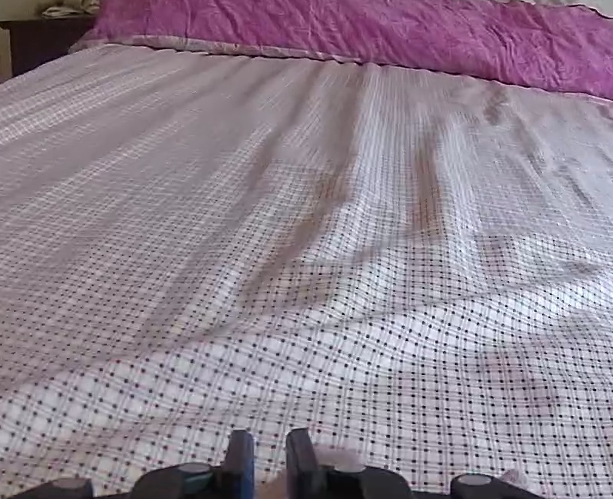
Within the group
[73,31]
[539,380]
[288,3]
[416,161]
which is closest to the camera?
[539,380]

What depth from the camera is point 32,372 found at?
0.875 ft

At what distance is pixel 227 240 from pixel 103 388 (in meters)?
0.195

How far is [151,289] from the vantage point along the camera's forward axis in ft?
1.171

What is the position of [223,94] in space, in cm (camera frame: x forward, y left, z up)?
(88.5, 12.9, 24.8)

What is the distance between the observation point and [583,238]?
502mm

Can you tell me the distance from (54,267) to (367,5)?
3.656 ft

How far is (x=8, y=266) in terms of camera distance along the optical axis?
0.366 metres

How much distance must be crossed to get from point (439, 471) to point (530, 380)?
94mm

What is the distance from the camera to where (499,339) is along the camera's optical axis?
1.100ft

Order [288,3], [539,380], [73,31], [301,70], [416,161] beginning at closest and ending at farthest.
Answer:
[539,380], [416,161], [301,70], [288,3], [73,31]

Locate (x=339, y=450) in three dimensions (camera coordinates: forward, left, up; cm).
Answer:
(23.7, -1.5, -8.6)

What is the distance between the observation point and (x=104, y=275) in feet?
1.206

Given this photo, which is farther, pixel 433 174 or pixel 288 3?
pixel 288 3

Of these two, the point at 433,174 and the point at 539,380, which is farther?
the point at 433,174

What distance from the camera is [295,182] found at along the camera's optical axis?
540 millimetres

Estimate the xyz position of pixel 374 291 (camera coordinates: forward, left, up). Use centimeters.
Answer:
(36.0, -4.3, -2.6)

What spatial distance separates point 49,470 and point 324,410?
0.424 ft

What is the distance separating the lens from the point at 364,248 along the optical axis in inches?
16.63

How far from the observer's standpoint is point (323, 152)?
2.088 ft

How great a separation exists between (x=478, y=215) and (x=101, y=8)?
117.1 centimetres

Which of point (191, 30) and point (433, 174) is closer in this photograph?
point (433, 174)

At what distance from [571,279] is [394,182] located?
0.215m
